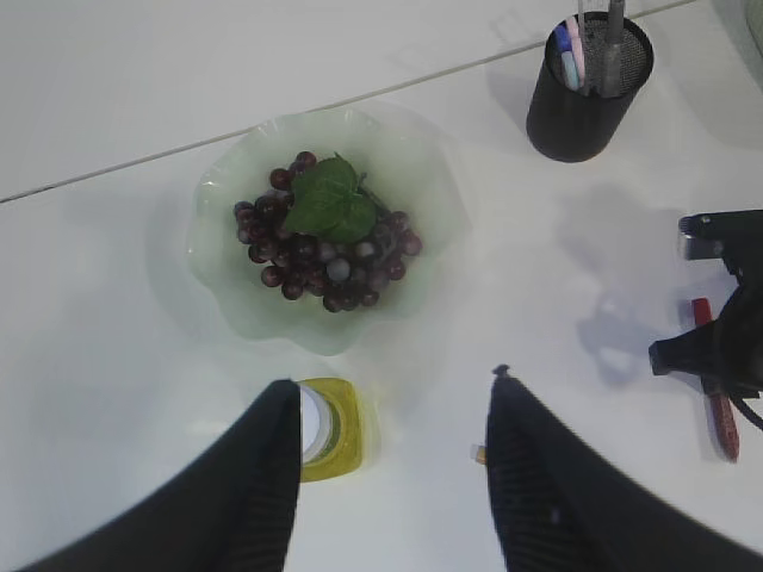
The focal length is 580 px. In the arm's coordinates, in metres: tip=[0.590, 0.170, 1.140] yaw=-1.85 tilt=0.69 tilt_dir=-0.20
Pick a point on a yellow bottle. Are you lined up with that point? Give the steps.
Yellow bottle: at (335, 437)
Where the gripper would land, going straight down: (417, 454)
Offset right in the picture ≈ -0.043 m
Offset up in the picture ≈ 0.006 m
Picture right, in the arm's axes = (cos(yaw), sin(yaw)) = (cos(-1.85), sin(-1.85)) = (-0.276, -0.961)
Picture up, in the arm's axes = (-sin(yaw), cos(yaw)) = (0.961, -0.276)
Move = offset right × picture right + offset up × picture up = -0.043 × (-0.276, -0.961) + 0.006 × (0.961, -0.276) = (0.018, 0.040) m
Goal = tip + move = (0.590, 0.170) + (0.018, 0.040) = (0.608, 0.210) m
Distance to move = √(0.018² + 0.040²) = 0.044 m
Lined up (within 0.02 m)? 0.044 ≥ 0.02, so no
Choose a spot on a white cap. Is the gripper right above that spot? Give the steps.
White cap: at (316, 414)
Where the gripper would land, going straight down: (417, 454)
Offset right in the picture ≈ -0.047 m
Offset up in the picture ≈ 0.016 m
Picture right, in the arm's axes = (cos(yaw), sin(yaw)) = (cos(-1.85), sin(-1.85)) = (-0.276, -0.961)
Picture up, in the arm's axes = (-sin(yaw), cos(yaw)) = (0.961, -0.276)
Move = offset right × picture right + offset up × picture up = -0.047 × (-0.276, -0.961) + 0.016 × (0.961, -0.276) = (0.028, 0.041) m
Goal = tip + move = (0.590, 0.170) + (0.028, 0.041) = (0.618, 0.211) m
Distance to move = √(0.028² + 0.041²) = 0.050 m
Lined up (within 0.02 m)? 0.050 ≥ 0.02, so no
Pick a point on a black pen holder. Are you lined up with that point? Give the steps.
Black pen holder: at (570, 124)
Where the gripper would land, going straight down: (417, 454)
Offset right in the picture ≈ 0.132 m
Offset up in the picture ≈ 0.265 m
Picture right, in the arm's axes = (cos(yaw), sin(yaw)) = (cos(-1.85), sin(-1.85)) = (-0.276, -0.961)
Picture up, in the arm's axes = (-sin(yaw), cos(yaw)) = (0.961, -0.276)
Move = offset right × picture right + offset up × picture up = 0.132 × (-0.276, -0.961) + 0.265 × (0.961, -0.276) = (0.218, -0.200) m
Goal = tip + move = (0.590, 0.170) + (0.218, -0.200) = (0.808, -0.030) m
Distance to move = √(0.218² + (-0.200)²) = 0.296 m
Lined up (within 0.02 m)? 0.296 ≥ 0.02, so no
